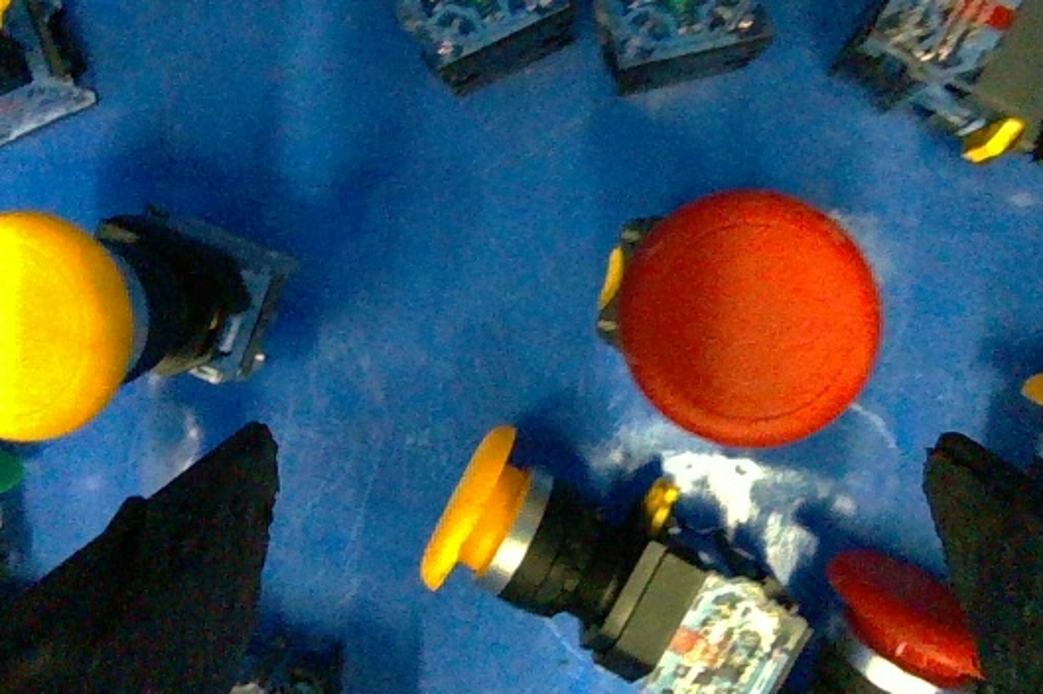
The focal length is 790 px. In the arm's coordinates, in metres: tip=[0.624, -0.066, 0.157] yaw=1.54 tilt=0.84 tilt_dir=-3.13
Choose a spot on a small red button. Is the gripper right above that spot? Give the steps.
Small red button: at (902, 612)
Spot straight below the gripper: (567, 479)
Gap right in the image ≈ 0.067 m
Gap up in the image ≈ -0.026 m
Image right, in the arm's axes = (cos(yaw), sin(yaw)) = (cos(1.54), sin(1.54)) = (0.031, 1.000)
Image up, in the arm's axes = (-sin(yaw), cos(yaw)) = (-1.000, 0.031)
Move = gap right * image right + gap up * image up = 0.067 * (0.031, 1.000) + (-0.026) * (-1.000, 0.031) = (0.028, 0.066) m
New position = tip + move = (0.624, -0.066) + (0.028, 0.066) = (0.652, 0.000) m
Distance to move = sqrt(0.028^2 + 0.066^2) = 0.072 m
Lined up (within 0.02 m)? 0.072 >= 0.02, so no
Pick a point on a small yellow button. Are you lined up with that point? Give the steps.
Small yellow button: at (478, 511)
Spot straight below the gripper: (567, 479)
Gap right in the image ≈ -0.019 m
Gap up in the image ≈ -0.008 m
Image right, in the arm's axes = (cos(yaw), sin(yaw)) = (cos(1.54), sin(1.54)) = (0.031, 1.000)
Image up, in the arm's axes = (-sin(yaw), cos(yaw)) = (-1.000, 0.031)
Move = gap right * image right + gap up * image up = -0.019 * (0.031, 1.000) + (-0.008) * (-1.000, 0.031) = (0.007, -0.019) m
New position = tip + move = (0.624, -0.066) + (0.007, -0.019) = (0.631, -0.085) m
Distance to move = sqrt(0.007^2 + (-0.019)^2) = 0.02025 m
Lined up (within 0.02 m)? 0.02025 >= 0.02, so no
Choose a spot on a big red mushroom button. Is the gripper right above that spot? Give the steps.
Big red mushroom button: at (746, 318)
Spot straight below the gripper: (567, 479)
Gap right in the image ≈ 0.023 m
Gap up in the image ≈ 0.019 m
Image right, in the arm's axes = (cos(yaw), sin(yaw)) = (cos(1.54), sin(1.54)) = (0.031, 1.000)
Image up, in the arm's axes = (-sin(yaw), cos(yaw)) = (-1.000, 0.031)
Move = gap right * image right + gap up * image up = 0.023 * (0.031, 1.000) + 0.019 * (-1.000, 0.031) = (-0.018, 0.024) m
New position = tip + move = (0.624, -0.066) + (-0.018, 0.024) = (0.606, -0.042) m
Distance to move = sqrt((-0.018)^2 + 0.024^2) = 0.030 m
Lined up (within 0.02 m)? 0.030 >= 0.02, so no
